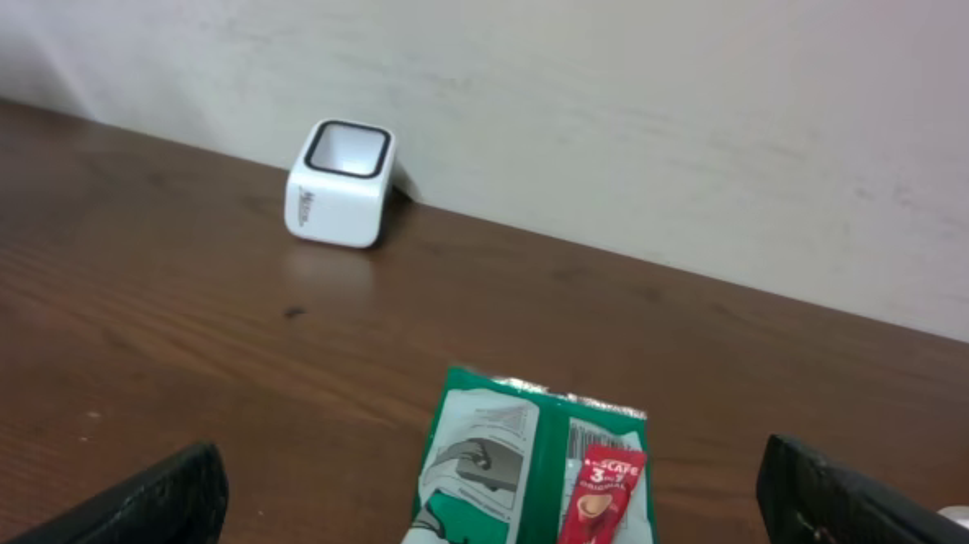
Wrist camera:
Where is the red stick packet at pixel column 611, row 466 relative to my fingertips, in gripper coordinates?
Right: 7.1 cm, down: 13.8 cm and forward: 15.5 cm.
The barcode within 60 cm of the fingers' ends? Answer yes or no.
Yes.
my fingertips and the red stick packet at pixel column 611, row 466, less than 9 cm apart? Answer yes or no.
No.
